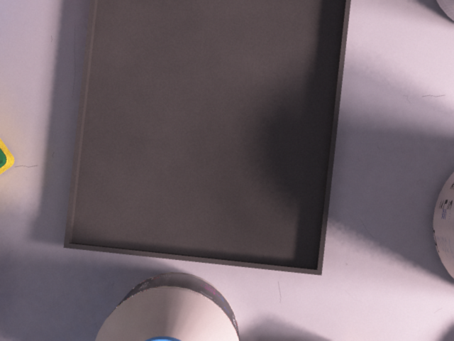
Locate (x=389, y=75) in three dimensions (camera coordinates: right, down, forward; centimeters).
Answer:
(7.7, -4.5, 76.9)

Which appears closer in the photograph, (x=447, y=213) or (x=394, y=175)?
(x=447, y=213)

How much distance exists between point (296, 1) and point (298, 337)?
0.517 feet

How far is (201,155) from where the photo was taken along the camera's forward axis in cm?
76.5

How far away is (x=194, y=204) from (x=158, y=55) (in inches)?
2.85

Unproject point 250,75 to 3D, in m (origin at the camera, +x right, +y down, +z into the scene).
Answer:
(0.011, -0.044, 0.765)

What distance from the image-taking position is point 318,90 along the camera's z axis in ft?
2.511

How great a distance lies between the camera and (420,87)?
76.9 centimetres

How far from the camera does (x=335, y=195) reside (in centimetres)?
76.8

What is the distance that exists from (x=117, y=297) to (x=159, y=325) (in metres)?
0.150

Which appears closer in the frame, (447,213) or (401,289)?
(447,213)

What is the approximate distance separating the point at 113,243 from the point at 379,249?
0.411 ft

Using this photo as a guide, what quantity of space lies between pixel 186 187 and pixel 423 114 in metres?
0.117

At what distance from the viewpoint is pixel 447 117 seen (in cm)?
76.9

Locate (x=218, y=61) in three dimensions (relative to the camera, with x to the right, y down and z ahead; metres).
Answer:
(-0.004, -0.051, 0.765)

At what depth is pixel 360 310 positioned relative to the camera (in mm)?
768

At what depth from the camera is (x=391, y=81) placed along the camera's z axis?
76.9 cm

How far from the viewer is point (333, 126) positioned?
2.468 feet

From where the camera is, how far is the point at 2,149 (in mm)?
742

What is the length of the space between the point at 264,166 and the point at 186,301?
0.466 ft
